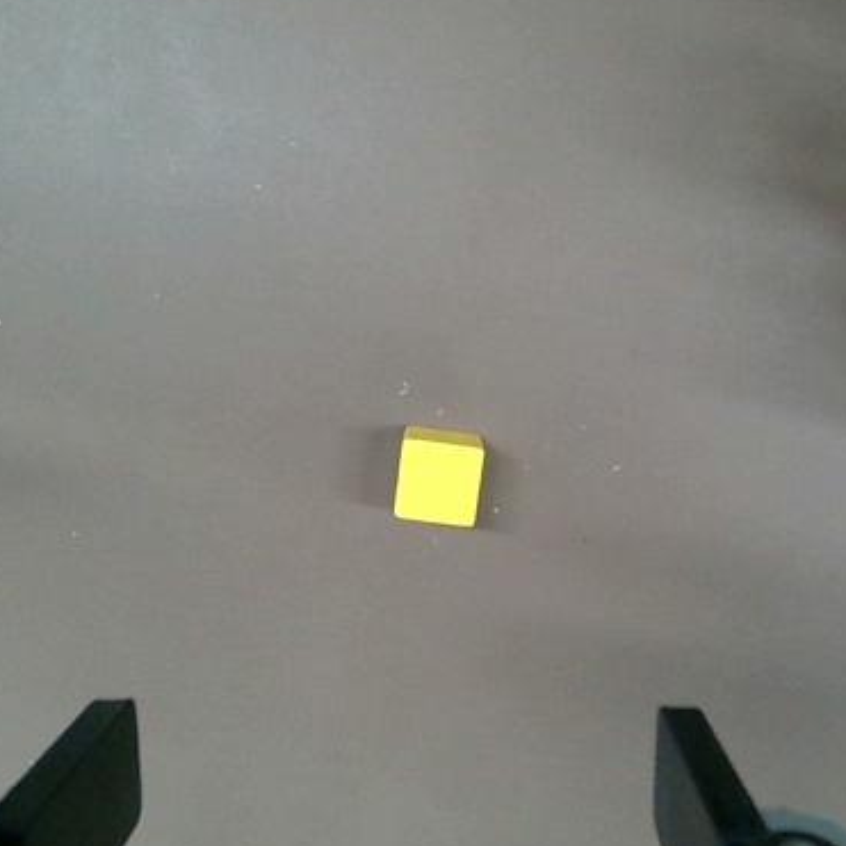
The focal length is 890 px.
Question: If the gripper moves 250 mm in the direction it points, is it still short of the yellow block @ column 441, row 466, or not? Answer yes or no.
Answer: Yes

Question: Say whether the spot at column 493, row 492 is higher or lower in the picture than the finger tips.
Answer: Higher

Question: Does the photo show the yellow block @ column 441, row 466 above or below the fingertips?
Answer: Above

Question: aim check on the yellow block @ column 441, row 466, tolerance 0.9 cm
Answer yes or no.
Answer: No

